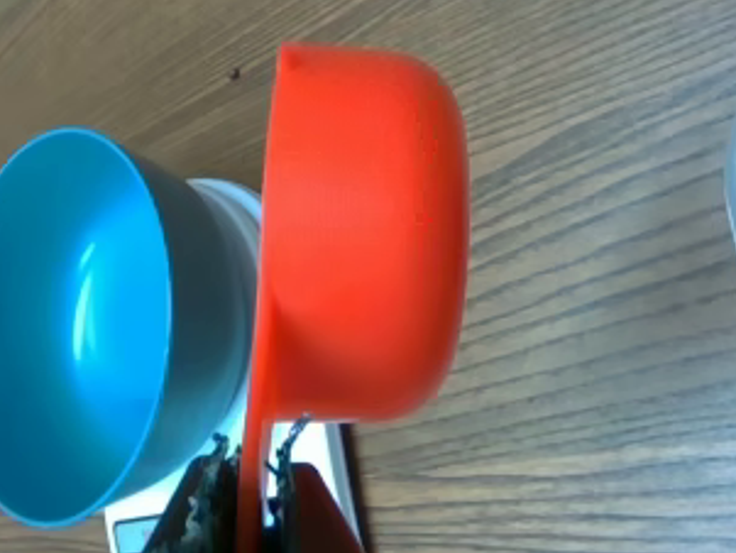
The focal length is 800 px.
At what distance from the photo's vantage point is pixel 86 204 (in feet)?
1.253

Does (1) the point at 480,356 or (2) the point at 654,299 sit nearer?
(2) the point at 654,299

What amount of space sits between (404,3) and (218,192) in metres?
0.124

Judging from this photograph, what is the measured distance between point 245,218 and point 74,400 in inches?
5.21

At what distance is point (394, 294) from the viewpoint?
0.090 m

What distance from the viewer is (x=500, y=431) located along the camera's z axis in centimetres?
31.9

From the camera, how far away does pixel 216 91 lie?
429 millimetres

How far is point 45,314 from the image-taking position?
0.401 m

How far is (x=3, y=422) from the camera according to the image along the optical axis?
0.370m

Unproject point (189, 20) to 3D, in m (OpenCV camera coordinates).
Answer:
(-0.105, -0.151, 0.449)

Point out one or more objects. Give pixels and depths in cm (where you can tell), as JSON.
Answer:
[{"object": "blue bowl", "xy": [74, 324], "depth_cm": 40.6}, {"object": "orange scoop", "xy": [353, 238], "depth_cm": 8.8}, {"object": "white scale", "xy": [130, 537]}]

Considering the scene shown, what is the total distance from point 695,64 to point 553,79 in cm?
5.1

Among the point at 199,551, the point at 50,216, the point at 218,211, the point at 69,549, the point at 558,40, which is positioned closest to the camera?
the point at 199,551

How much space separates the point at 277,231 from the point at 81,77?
1.563 ft

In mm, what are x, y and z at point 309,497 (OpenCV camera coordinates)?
(-6, 23, 83)

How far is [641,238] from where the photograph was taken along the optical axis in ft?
0.969

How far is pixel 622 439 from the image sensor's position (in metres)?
0.294
